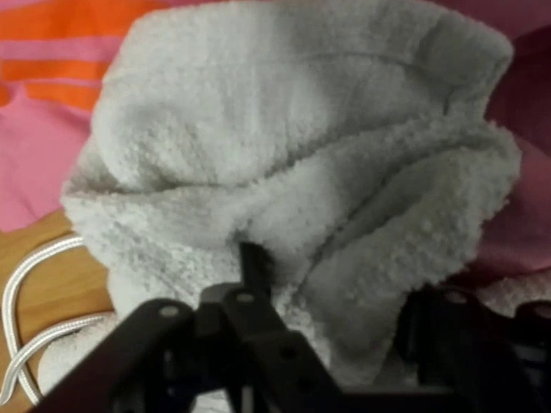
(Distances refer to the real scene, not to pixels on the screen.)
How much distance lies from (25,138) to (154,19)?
0.07 metres

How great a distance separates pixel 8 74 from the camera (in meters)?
0.14

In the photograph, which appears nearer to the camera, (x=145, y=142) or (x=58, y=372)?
(x=145, y=142)

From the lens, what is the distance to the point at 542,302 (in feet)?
0.42

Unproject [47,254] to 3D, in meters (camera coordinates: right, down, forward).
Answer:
(-0.103, 0.022, 0.224)

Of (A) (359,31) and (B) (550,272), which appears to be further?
(B) (550,272)

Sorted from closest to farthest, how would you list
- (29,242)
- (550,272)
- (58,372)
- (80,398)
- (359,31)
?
(80,398) < (359,31) < (550,272) < (29,242) < (58,372)

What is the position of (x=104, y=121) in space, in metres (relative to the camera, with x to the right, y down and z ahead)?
(-0.046, -0.023, 0.133)

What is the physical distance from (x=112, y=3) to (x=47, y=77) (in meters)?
0.03

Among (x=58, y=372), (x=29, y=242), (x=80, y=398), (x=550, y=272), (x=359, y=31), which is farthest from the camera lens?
(x=58, y=372)

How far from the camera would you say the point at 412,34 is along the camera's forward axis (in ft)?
0.39

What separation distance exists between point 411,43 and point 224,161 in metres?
0.05

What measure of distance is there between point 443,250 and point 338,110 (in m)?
0.04

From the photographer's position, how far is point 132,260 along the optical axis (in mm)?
143

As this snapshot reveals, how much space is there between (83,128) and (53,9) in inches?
1.50

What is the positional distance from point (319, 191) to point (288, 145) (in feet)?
0.05

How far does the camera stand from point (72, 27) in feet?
0.45

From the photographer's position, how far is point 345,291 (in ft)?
0.44

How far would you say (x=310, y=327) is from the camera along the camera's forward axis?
14.0cm

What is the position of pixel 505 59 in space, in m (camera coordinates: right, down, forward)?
(0.052, -0.034, 0.122)

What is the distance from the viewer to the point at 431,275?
0.424ft

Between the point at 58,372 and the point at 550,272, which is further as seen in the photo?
the point at 58,372

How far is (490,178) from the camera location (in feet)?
0.42
